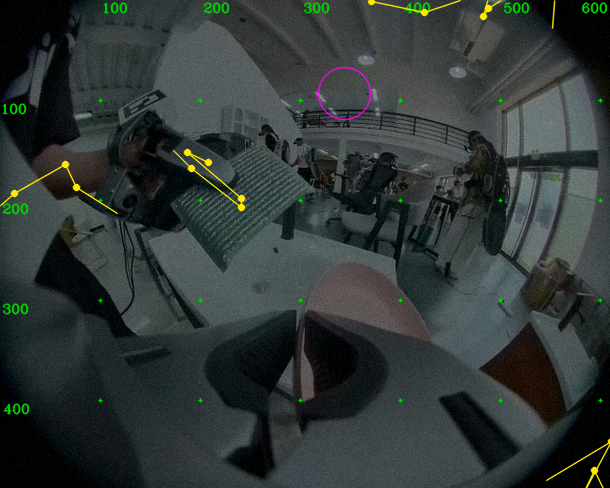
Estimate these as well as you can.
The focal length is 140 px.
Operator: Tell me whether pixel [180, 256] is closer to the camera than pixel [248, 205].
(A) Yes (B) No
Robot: B
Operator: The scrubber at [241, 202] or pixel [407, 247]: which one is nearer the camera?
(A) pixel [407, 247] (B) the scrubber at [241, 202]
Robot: B
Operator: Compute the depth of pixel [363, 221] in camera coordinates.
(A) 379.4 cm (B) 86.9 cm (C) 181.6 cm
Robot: B
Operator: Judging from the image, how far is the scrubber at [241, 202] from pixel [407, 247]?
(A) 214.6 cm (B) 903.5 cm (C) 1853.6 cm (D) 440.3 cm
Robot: A
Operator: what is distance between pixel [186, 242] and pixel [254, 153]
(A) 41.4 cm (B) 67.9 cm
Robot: A
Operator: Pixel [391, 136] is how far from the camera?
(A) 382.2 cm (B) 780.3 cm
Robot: A
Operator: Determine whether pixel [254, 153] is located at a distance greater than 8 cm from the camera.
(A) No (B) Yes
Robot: B
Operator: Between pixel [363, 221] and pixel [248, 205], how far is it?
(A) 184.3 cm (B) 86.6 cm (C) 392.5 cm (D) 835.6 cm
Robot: B
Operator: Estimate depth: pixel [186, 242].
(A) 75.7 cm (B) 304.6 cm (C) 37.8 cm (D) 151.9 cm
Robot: C
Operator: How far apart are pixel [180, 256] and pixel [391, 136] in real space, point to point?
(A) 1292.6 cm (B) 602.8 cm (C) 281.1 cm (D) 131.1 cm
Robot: B
